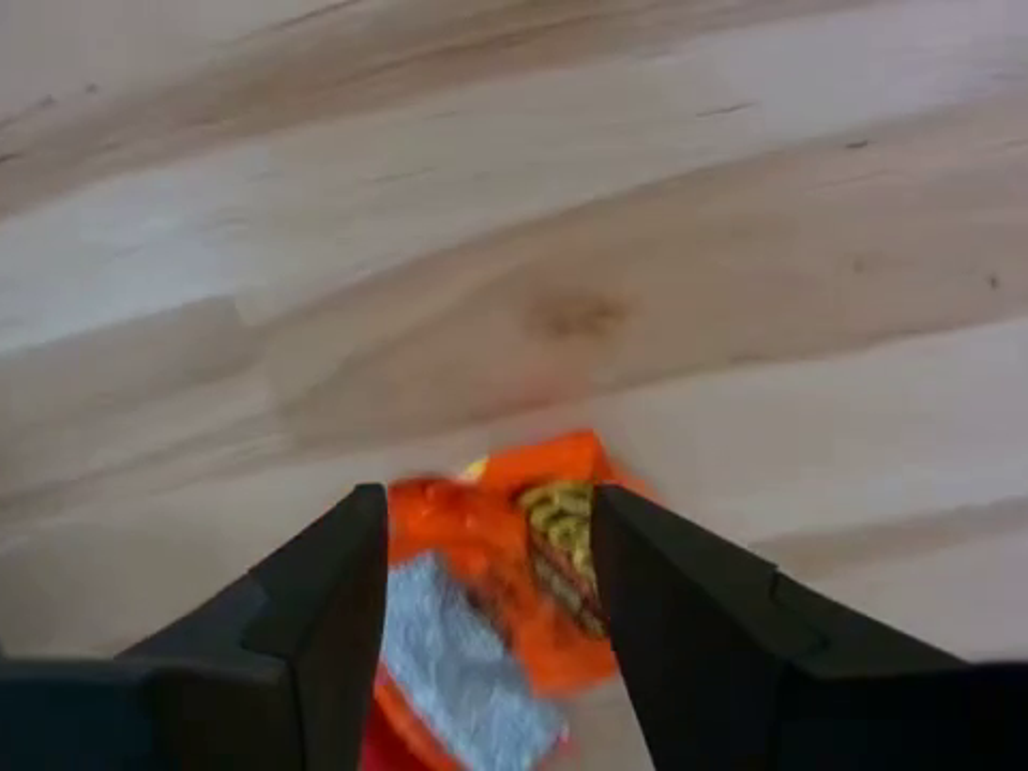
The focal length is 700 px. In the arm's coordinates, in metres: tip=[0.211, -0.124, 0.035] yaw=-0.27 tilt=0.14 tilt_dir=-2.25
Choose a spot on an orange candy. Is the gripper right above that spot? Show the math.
Orange candy: at (534, 534)
Going straight down, the gripper lands at: (487, 380)
Gap right in the picture ~ 0.010 m
Gap up in the picture ~ -0.026 m
Picture right, in the arm's axes = (cos(yaw), sin(yaw)) = (cos(-0.27), sin(-0.27)) = (0.964, -0.267)
Picture up, in the arm's axes = (-sin(yaw), cos(yaw)) = (0.267, 0.964)
Move = gap right * picture right + gap up * picture up = 0.010 * (0.964, -0.267) + (-0.026) * (0.267, 0.964) = (0.003, -0.028) m
New position = tip + move = (0.211, -0.124) + (0.003, -0.028) = (0.214, -0.152) m
Length of the move = sqrt(0.003**2 + (-0.028)**2) = 0.028 m
Lined up (within 0.02 m)? 0.028 >= 0.02, so no
